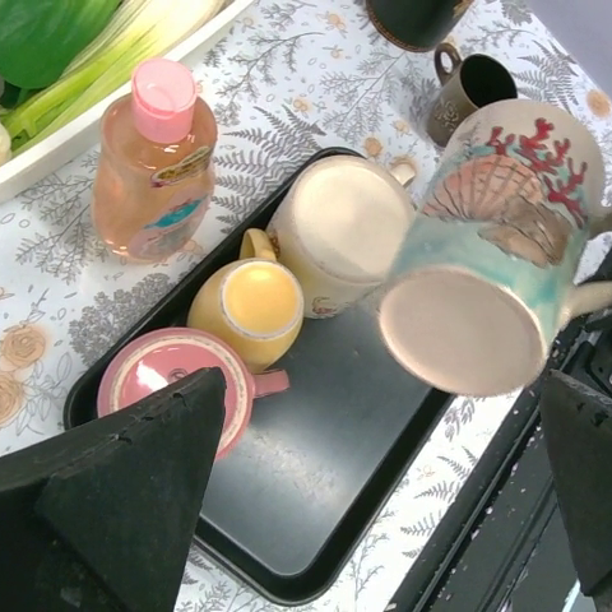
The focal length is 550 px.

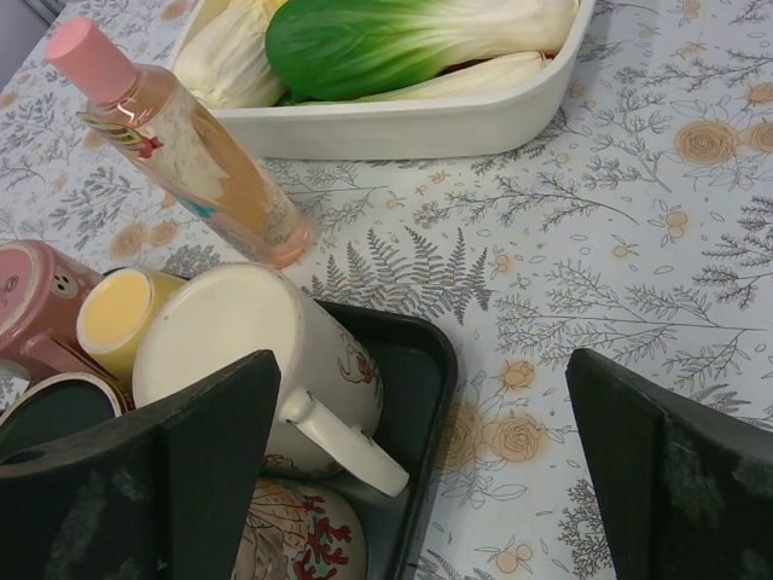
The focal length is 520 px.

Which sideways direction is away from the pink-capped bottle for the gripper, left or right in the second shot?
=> right
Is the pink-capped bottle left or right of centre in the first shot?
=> left
